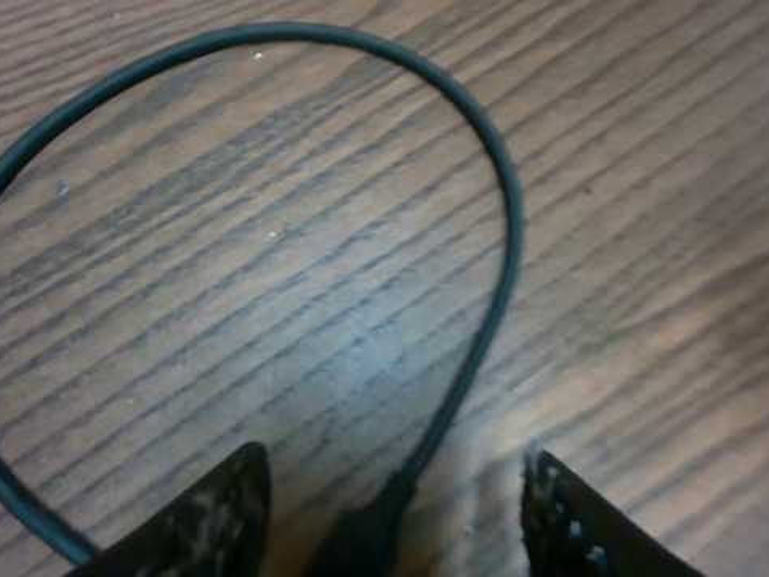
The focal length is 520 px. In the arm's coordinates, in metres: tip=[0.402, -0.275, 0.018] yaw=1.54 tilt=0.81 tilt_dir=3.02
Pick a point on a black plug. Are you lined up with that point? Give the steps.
Black plug: pixel (358, 552)
Where the gripper would land if lowered straight down: (389, 474)
Offset right in the image ≈ -0.007 m
Offset up in the image ≈ -0.015 m
Image right, in the arm's axes = (cos(yaw), sin(yaw)) = (cos(1.54), sin(1.54)) = (0.031, 1.000)
Image up, in the arm's axes = (-sin(yaw), cos(yaw)) = (-1.000, 0.031)
Move = offset right × image right + offset up × image up = -0.007 × (0.031, 1.000) + (-0.015) × (-1.000, 0.031) = (0.015, -0.007) m
Goal = tip + move = (0.402, -0.275) + (0.015, -0.007) = (0.417, -0.282) m
Length of the move = √(0.015² + (-0.007)²) = 0.017 m
Lined up (within 0.02 m)? 0.017 < 0.02, so yes
